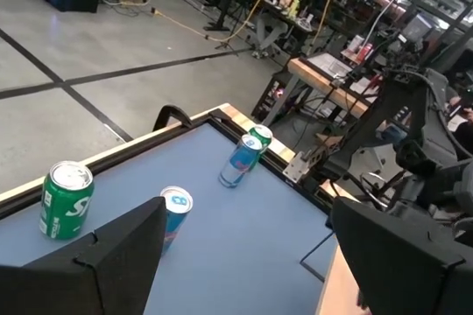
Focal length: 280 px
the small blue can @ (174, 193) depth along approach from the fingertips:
296mm.
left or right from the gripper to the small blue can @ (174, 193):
Left.
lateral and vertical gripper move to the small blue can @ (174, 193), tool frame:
Left by 87mm, then down by 143mm.
